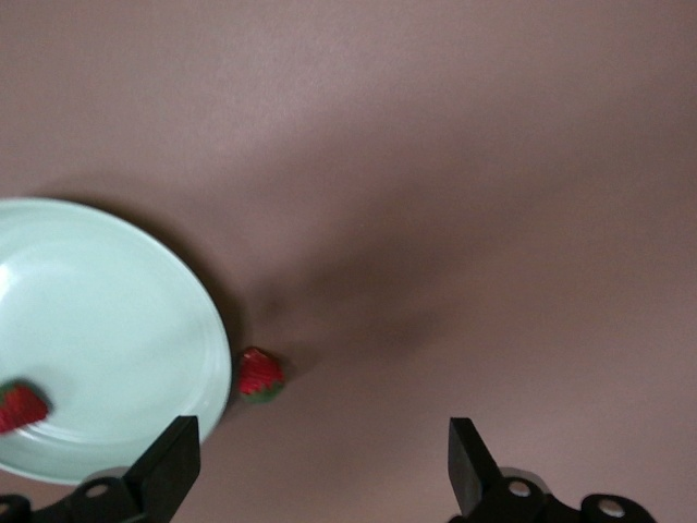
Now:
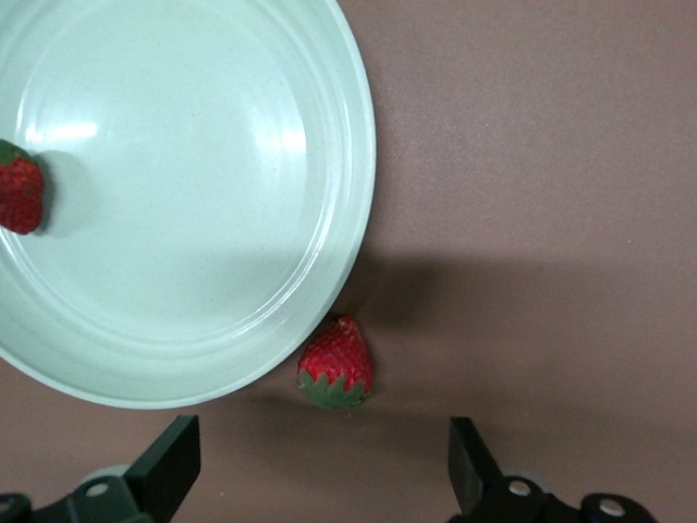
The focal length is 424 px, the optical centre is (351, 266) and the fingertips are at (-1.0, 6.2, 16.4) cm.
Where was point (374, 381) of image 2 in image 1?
[285, 371]
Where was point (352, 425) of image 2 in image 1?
[291, 397]
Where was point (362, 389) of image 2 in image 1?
[277, 382]
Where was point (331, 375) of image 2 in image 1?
[256, 387]
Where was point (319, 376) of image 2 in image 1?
[251, 392]
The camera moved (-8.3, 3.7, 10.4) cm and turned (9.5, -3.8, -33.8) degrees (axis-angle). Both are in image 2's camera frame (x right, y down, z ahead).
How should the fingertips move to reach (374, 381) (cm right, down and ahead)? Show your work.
Match in image 1: (285, 371)
Lens distortion: small
With the camera's turn undone = (285, 371) rotated by (-9.5, 3.8, 33.8) degrees = (240, 394)
Parallax in x = 240 - 374 = -134 px
Pixels from centre = 240 - 351 = -111 px
Depth = (focal length · move right - pixels from centre · move ahead) / parallax = (424 · (-8.3) - (-111) · 10.4) / (-134) = (-3519.2 - (-1154.4)) / (-134) = -2364.8 / (-134) = 17.6 cm
Right of the camera = (x - centre x) · depth / focal length = (374 - 351) · 17.6 / 424 = 1.0 cm
Down from the camera = (y - centre y) · depth / focal length = (381 - 266) · 17.6 / 424 = 4.8 cm
Offset = (right, down, depth) - fingertips = (1.0, 4.8, 17.6) - (-1.0, 6.2, 16.4) = (2.0, -1.4, 1.2) cm
Between the fingers? maybe
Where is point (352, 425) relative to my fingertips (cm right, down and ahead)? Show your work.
Match in image 1: (291, 397)
Lens distortion: small
With the camera's turn undone = (291, 397) rotated by (-9.5, 3.8, 33.8) degrees = (229, 421)
Parallax in x = 229 - 352 = -123 px
Pixels from centre = 229 - 351 = -122 px
Depth = (focal length · move right - pixels from centre · move ahead) / parallax = (424 · (-8.3) - (-122) · 10.4) / (-123) = (-3519.2 - (-1268.8)) / (-123) = -2250.4 / (-123) = 18.3 cm
Right of the camera = (x - centre x) · depth / focal length = (352 - 351) · 18.3 / 424 = 0.0 cm
Down from the camera = (y - centre y) · depth / focal length = (425 - 266) · 18.3 / 424 = 6.9 cm
Offset = (right, down, depth) - fingertips = (0.0, 6.9, 18.3) - (-1.0, 6.2, 16.4) = (1.0, 0.7, 1.9) cm
Between the fingers? no
